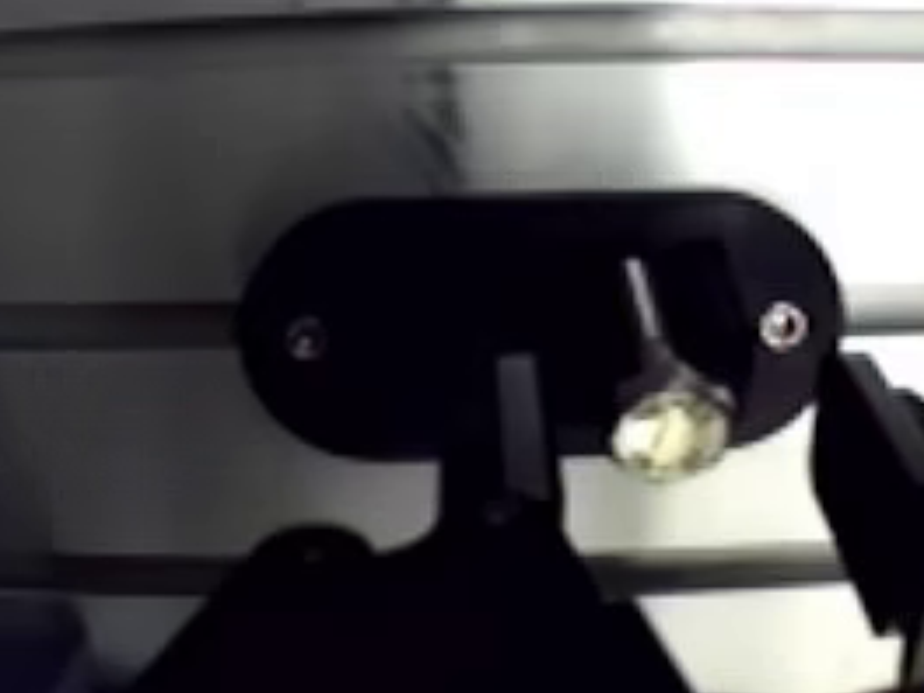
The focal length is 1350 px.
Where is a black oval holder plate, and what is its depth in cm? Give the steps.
Pixel: (376, 323)
Endpoints: (232, 337), (844, 313)
Span in the image = √((844 - 232)² + (337 - 313)²) = 612 px
Physical span ≈ 10.6 cm
Distance = focal length × physical span / span in the image = 1350 × 10.6 / 612 = 23.4 cm
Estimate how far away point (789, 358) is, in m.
0.225
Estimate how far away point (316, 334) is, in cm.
22.8
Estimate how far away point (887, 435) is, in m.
0.151
